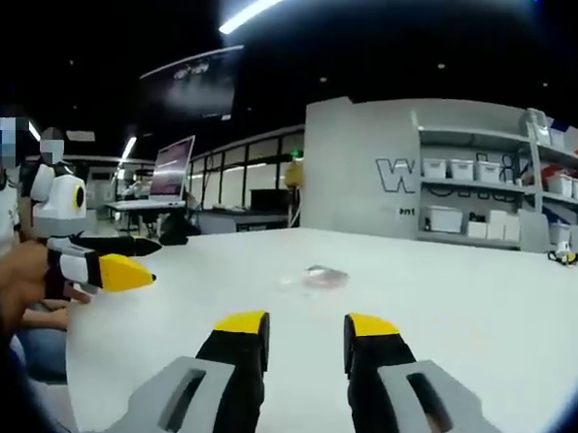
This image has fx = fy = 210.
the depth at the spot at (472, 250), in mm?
600 mm.
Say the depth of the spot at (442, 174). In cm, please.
174.3 cm.
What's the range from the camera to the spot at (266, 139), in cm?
437.4 cm.
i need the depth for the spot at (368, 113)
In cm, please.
263.9 cm.
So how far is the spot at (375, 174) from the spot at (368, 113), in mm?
975 mm.
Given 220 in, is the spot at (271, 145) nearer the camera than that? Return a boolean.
True
